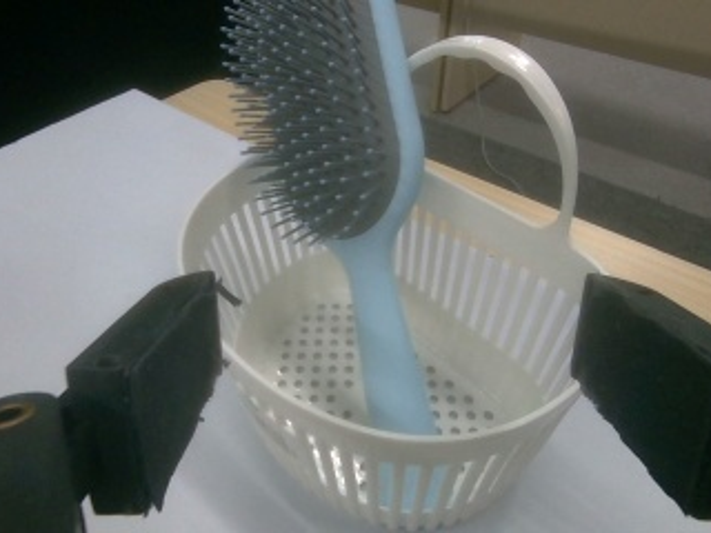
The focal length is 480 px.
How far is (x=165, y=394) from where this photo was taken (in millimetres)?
72

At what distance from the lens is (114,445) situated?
0.211 ft

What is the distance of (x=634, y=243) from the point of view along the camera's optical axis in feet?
1.15

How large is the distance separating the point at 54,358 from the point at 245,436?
122 mm

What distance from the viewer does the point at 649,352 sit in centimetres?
7.8

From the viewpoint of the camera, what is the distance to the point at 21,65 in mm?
641

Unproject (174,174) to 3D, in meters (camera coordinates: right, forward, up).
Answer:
(-0.145, 0.386, 0.074)

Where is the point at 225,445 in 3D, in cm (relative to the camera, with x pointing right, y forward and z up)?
(-6.2, 22.9, -8.5)

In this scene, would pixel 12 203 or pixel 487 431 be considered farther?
pixel 12 203

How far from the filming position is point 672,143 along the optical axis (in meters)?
1.62

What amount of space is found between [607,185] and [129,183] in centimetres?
143.9

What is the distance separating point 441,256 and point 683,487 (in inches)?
6.30

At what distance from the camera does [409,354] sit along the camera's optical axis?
19.2 cm

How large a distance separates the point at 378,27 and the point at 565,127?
0.227 feet

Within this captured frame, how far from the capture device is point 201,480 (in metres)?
0.22

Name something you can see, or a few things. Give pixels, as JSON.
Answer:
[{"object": "basket", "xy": [272, 223]}]

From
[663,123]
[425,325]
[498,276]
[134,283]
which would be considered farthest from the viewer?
[663,123]

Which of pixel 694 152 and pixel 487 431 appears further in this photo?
pixel 694 152
